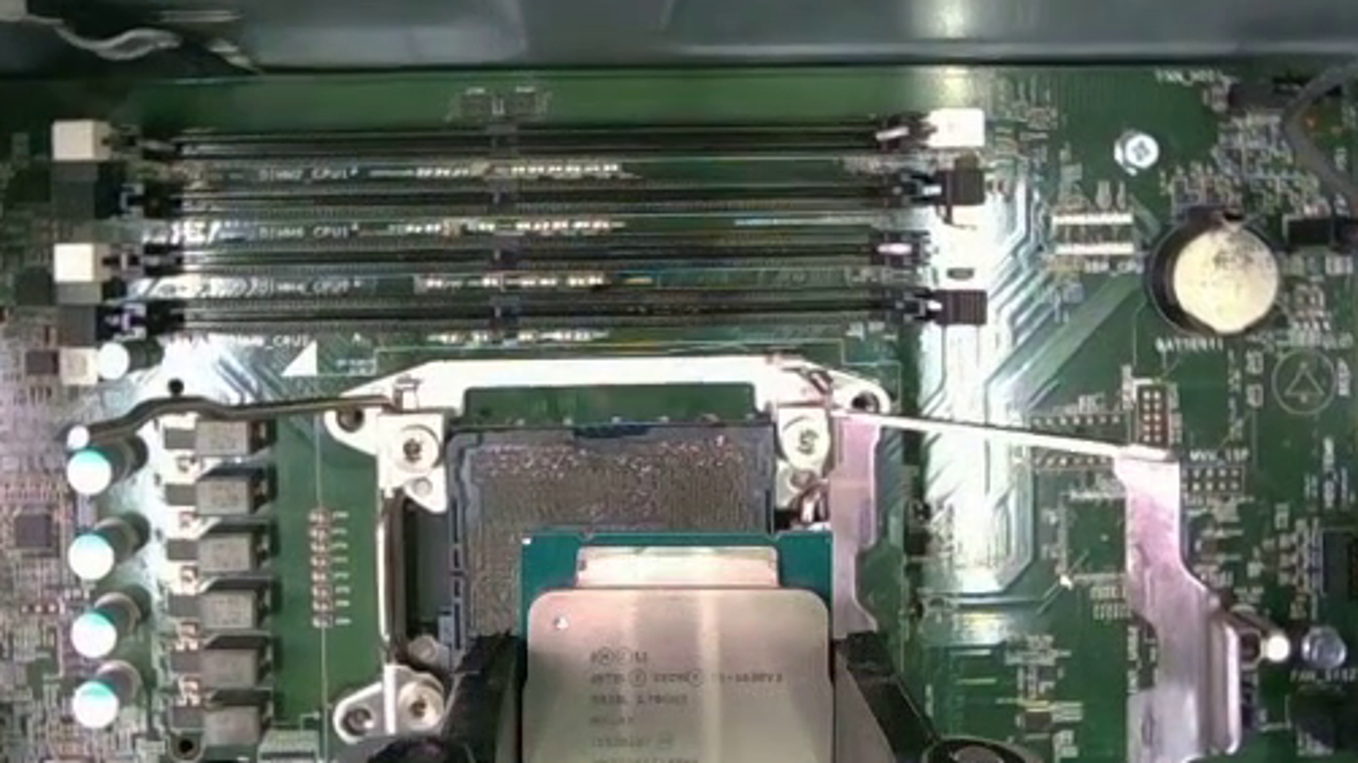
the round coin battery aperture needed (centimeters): 2.3
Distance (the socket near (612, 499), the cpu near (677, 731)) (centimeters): 5.2
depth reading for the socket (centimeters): 19.4
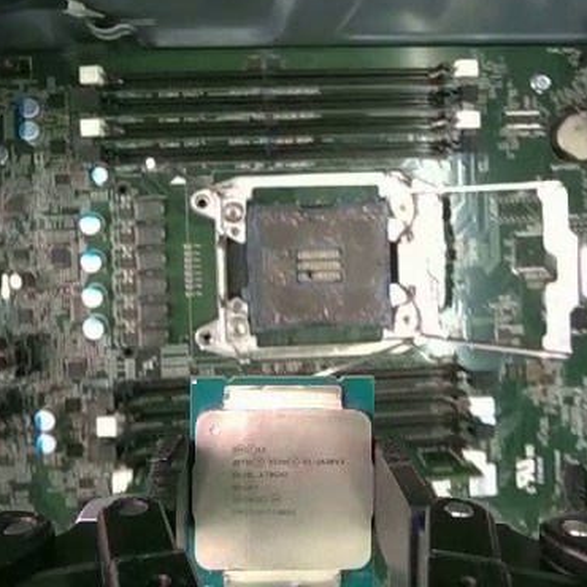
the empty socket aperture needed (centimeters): 5.9
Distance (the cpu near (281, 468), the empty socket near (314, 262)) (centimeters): 11.9
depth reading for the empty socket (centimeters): 25.9
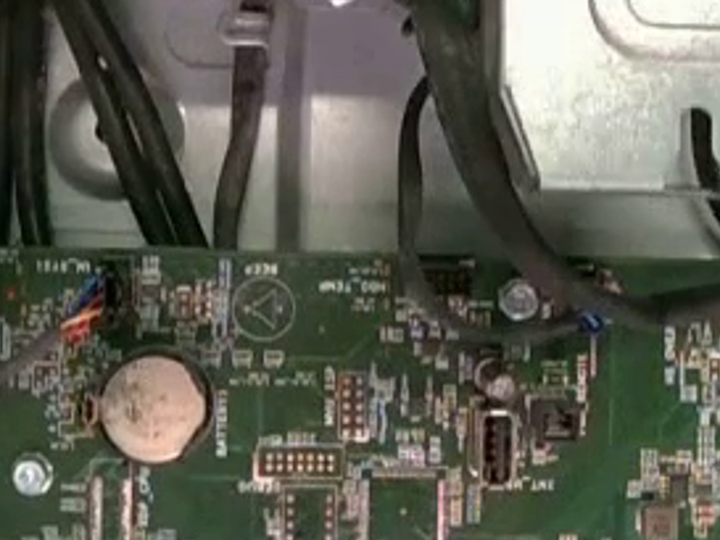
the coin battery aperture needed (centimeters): 2.1
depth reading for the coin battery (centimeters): 19.8
